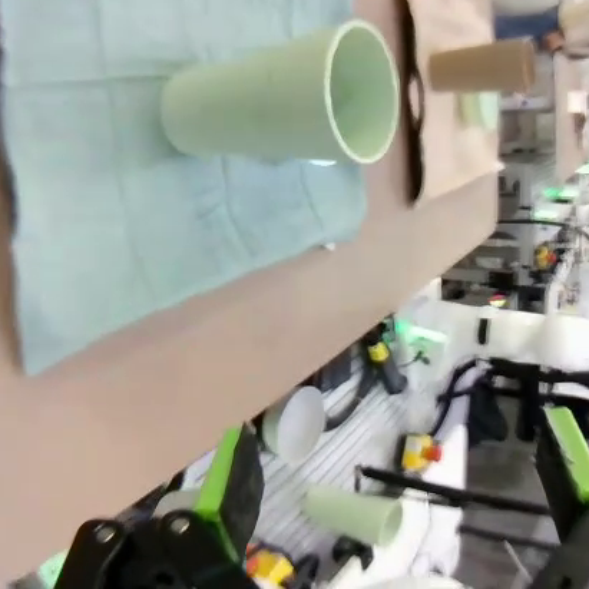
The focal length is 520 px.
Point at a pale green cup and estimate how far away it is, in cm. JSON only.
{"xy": [284, 93], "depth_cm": 28.7}
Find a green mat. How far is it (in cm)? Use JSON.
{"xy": [119, 188], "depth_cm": 33.5}
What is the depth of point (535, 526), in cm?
355.0
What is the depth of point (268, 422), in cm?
67.7
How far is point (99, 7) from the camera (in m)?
0.299
